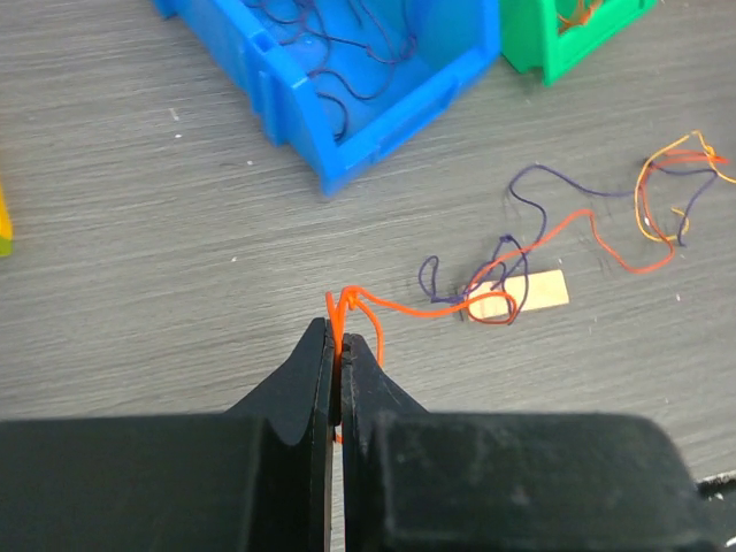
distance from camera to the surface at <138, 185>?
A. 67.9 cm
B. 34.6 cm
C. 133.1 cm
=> B
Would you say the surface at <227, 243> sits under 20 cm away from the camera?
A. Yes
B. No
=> B
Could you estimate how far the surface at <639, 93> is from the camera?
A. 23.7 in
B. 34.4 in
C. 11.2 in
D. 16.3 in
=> D
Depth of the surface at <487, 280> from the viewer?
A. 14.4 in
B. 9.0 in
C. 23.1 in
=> A
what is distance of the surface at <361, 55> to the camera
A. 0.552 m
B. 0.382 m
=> B
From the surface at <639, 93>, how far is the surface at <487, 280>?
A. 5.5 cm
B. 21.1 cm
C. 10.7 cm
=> B
